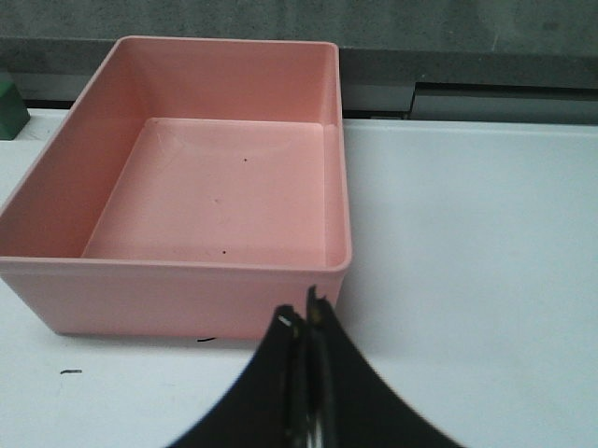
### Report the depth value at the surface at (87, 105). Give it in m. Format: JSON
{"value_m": 0.427}

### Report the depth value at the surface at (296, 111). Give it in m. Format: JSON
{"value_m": 0.562}

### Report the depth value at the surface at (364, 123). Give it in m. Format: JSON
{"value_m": 0.578}

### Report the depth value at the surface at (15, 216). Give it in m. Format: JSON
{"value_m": 0.326}

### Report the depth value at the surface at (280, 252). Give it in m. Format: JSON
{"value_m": 0.427}

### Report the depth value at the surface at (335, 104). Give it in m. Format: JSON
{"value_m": 0.435}

